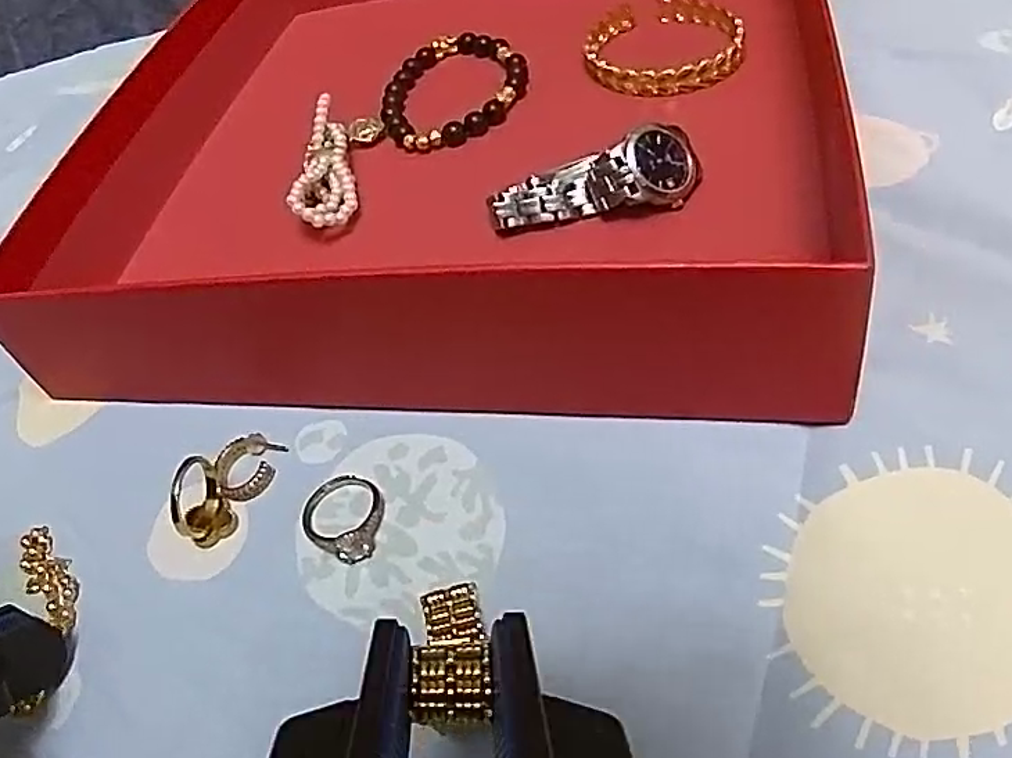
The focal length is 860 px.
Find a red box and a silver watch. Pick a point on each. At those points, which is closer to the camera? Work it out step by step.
Red box: at (165, 198), depth ≈ 30.8 cm
Silver watch: at (650, 168), depth ≈ 22.7 cm
Depths: 22.7 < 30.8
Closer to the camera: silver watch
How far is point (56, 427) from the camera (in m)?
0.255
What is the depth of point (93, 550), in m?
0.219
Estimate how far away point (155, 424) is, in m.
0.241
